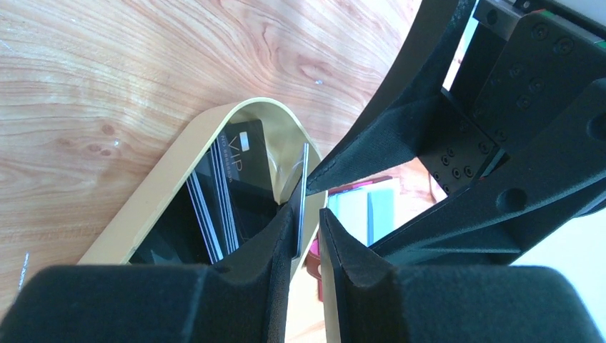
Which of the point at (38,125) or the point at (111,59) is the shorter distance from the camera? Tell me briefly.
The point at (38,125), it seems.

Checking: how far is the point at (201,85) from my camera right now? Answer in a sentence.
That's 18.8 cm.

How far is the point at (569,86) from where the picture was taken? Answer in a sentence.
The camera is 10.4 cm from the point at (569,86).

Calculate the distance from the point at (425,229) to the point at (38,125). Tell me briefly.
approx 16.8 cm

